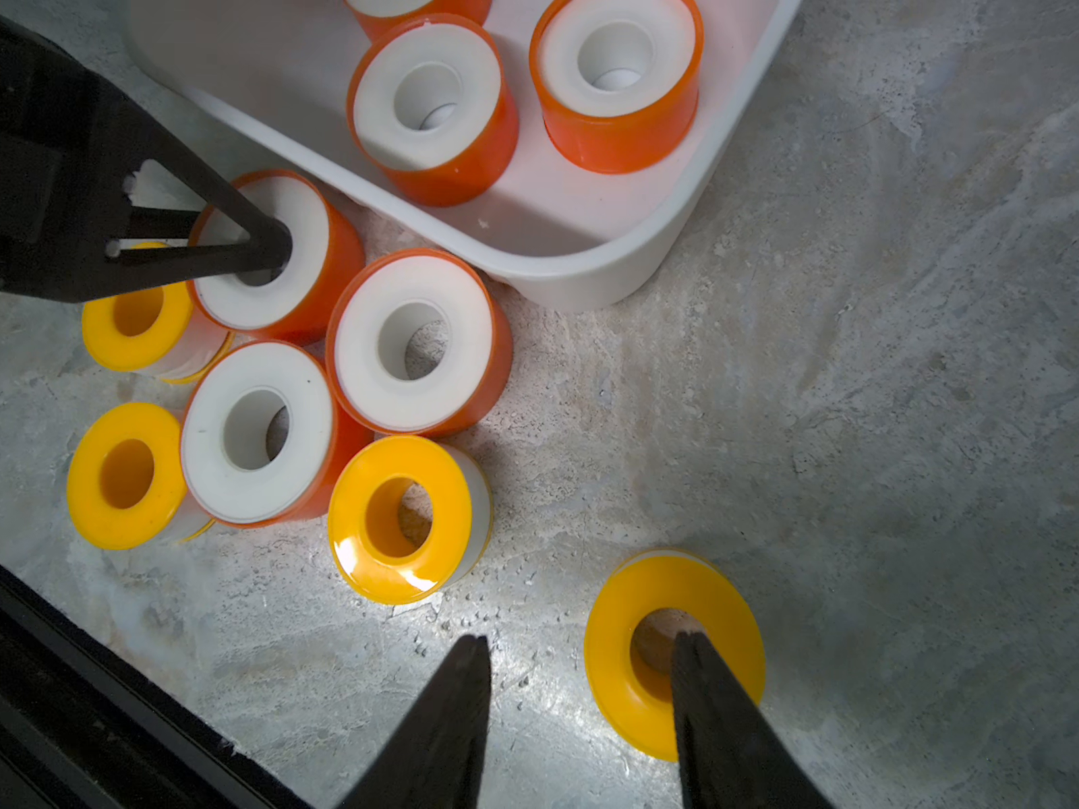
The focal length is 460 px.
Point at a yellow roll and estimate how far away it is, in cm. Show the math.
Position in the image: (133, 503)
Edges: (106, 413), (148, 540)
Span in the image = √((148 - 106)² + (540 - 413)²) = 134 px
Actual span ≈ 5.6 cm
Distance from the camera = focal length × actual span / span in the image = 460 × 5.6 / 134 = 19.2 cm
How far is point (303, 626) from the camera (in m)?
0.192
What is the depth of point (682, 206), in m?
0.127
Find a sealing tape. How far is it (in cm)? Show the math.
Position in the image: (429, 102)
Edges: (352, 136), (508, 88)
Span in the image = √((508 - 352)² + (136 - 88)²) = 163 px
Actual span ≈ 7.0 cm
Distance from the camera = focal length × actual span / span in the image = 460 × 7.0 / 163 = 19.8 cm
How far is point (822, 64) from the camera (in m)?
0.196
